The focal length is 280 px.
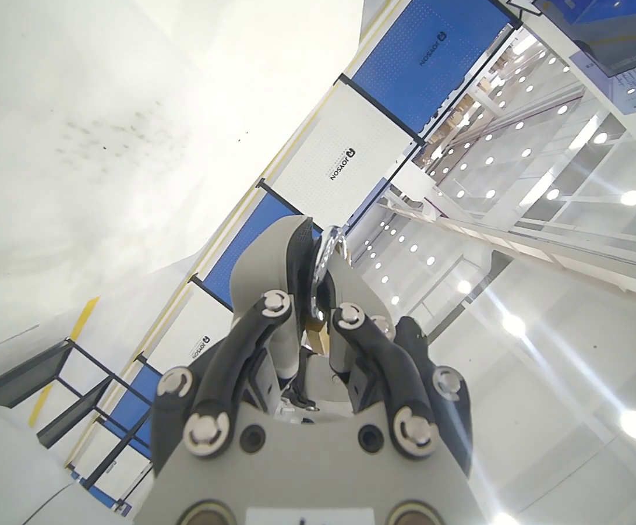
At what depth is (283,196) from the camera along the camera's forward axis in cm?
322.4

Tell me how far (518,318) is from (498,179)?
3788 mm

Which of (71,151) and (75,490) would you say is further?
(75,490)

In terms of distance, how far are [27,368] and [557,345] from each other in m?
8.423

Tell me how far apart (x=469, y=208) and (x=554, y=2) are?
7.091 m

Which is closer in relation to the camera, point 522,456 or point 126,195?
point 126,195

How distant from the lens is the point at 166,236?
447mm

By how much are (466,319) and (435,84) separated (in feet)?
23.167

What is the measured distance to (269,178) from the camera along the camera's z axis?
3191 millimetres

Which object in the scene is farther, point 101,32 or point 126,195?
point 126,195

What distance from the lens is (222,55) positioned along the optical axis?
24.3 cm

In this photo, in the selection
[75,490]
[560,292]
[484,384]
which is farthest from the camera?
[484,384]

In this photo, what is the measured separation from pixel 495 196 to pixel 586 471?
20.514ft

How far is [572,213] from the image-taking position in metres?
6.189

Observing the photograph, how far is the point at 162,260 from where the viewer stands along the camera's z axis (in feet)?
1.705

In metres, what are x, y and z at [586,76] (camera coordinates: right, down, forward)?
(2.565, -1.764, 2.329)

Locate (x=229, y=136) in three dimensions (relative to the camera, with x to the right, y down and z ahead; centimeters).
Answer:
(-12.3, -17.4, 37.3)

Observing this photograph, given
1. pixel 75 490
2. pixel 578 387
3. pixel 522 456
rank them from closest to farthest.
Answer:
pixel 75 490, pixel 578 387, pixel 522 456

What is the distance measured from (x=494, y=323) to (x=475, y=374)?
145.3 centimetres

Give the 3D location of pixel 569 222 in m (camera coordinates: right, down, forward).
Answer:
(5.899, -0.913, 6.208)

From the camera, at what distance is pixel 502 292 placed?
293.48 inches

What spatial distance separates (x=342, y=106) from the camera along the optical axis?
9.392 feet

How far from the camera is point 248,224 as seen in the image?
347.7 cm
